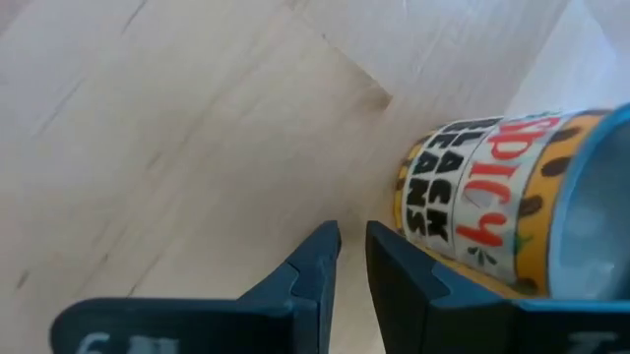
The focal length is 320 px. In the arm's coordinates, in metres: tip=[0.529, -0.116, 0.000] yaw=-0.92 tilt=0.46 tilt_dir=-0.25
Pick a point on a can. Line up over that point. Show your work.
Can: pixel (504, 203)
Spot straight below the gripper: (347, 235)
Gap right in the image ≈ 0.015 m
Gap up in the image ≈ 0.018 m
Image right, in the arm's axes = (cos(yaw), sin(yaw)) = (cos(-0.92), sin(-0.92)) = (0.606, -0.796)
Image up, in the arm's axes = (-sin(yaw), cos(yaw)) = (0.796, 0.606)
Move = gap right × image right + gap up × image up = 0.015 × (0.606, -0.796) + 0.018 × (0.796, 0.606) = (0.023, -0.001) m
Goal = tip + move = (0.529, -0.116) + (0.023, -0.001) = (0.552, -0.117) m
Length of the move = √(0.023² + (-0.001)²) = 0.023 m
Lined up to begin with (within 0.02 m)? 0.023 ≥ 0.02, so no
